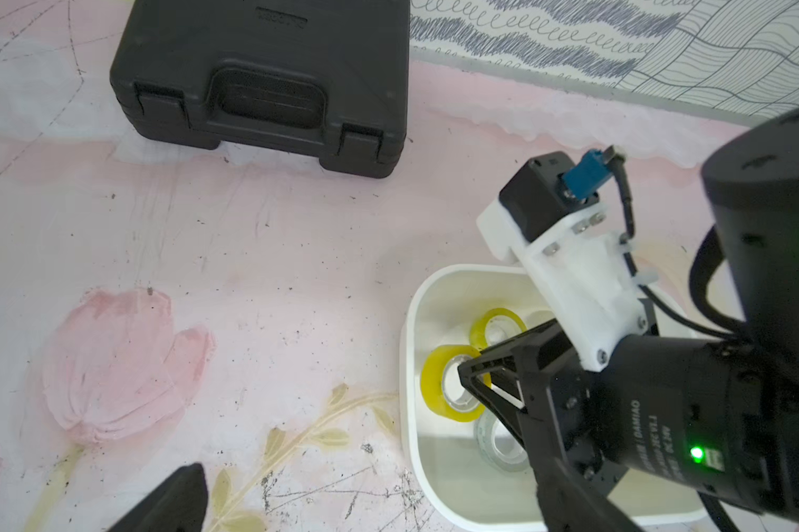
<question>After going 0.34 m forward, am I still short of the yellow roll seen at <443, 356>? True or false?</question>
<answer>false</answer>
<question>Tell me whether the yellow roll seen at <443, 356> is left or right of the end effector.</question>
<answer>right</answer>
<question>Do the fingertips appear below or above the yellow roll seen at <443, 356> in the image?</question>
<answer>below</answer>
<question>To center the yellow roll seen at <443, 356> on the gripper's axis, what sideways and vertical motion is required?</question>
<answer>right by 0.057 m / down by 0.091 m</answer>
